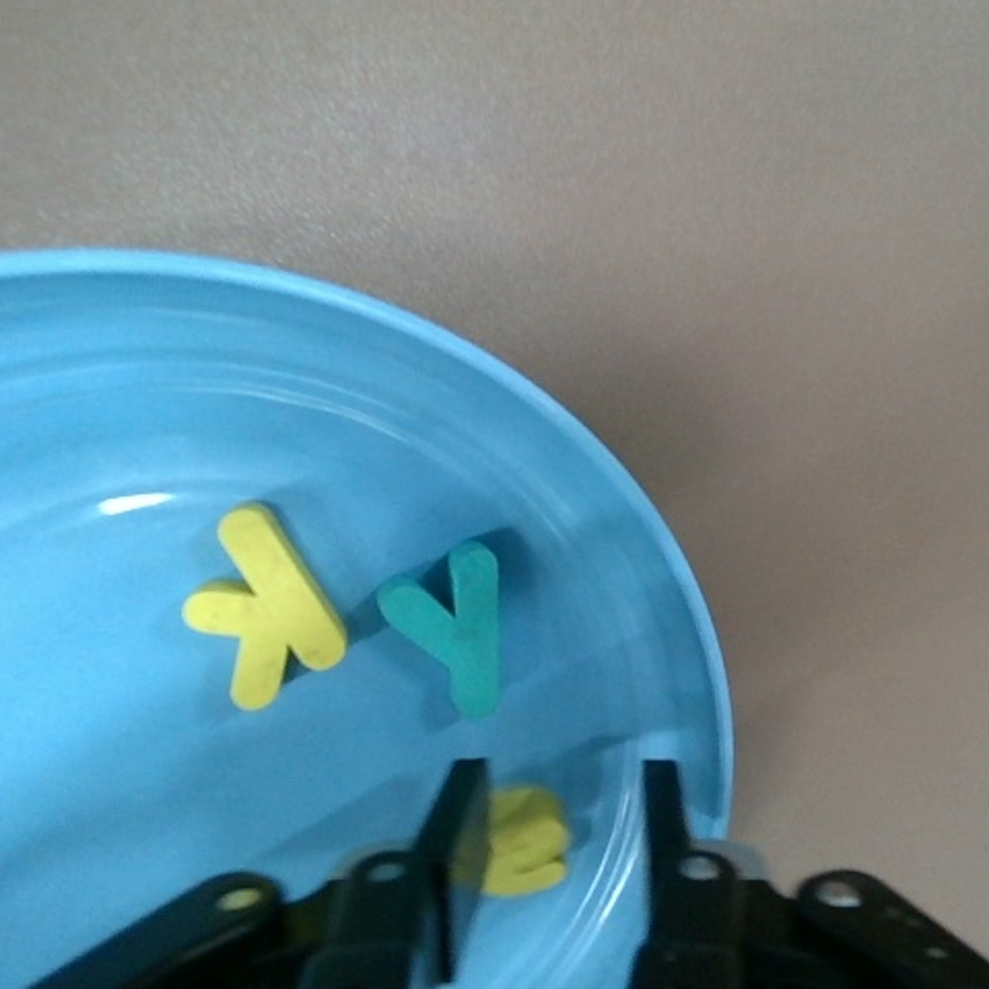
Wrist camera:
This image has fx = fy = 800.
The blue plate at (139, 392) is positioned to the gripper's left.
